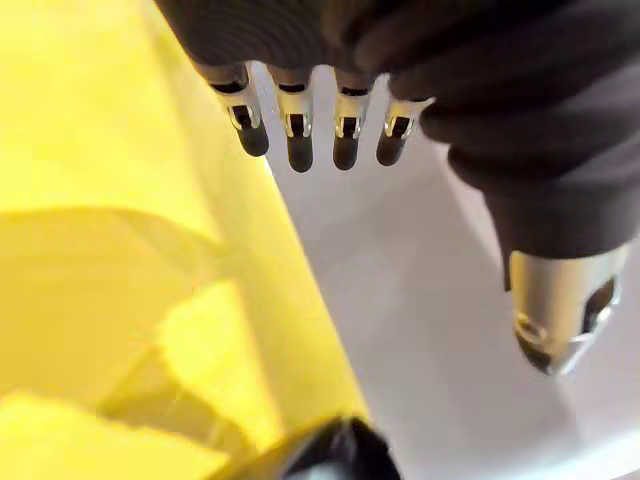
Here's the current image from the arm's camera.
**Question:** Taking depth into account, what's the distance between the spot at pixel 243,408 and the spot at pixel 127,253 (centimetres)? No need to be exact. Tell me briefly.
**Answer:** Around 10 cm.

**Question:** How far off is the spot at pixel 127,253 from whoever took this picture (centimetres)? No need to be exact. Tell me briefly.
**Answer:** 15 cm from the camera.

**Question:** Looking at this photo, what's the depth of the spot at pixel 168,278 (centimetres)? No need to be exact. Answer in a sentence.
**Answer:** It's about 17 cm away.

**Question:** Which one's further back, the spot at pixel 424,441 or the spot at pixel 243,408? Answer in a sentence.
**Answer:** The more distant is the spot at pixel 424,441.

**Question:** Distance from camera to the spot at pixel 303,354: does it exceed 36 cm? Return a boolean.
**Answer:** False

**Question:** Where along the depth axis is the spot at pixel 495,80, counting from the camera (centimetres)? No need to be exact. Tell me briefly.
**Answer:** Approximately 6 cm.

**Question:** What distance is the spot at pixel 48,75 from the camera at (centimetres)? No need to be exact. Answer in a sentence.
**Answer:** It's about 15 cm away.

